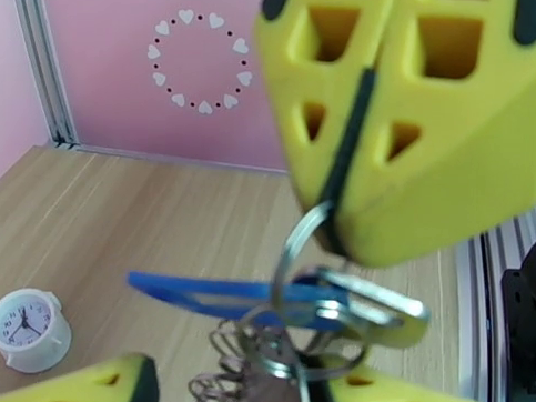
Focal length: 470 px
Operator: you're the gripper. is the small white clock at <29, 330> less than 80 cm from your fingertips? Return JSON.
Robot: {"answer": true}
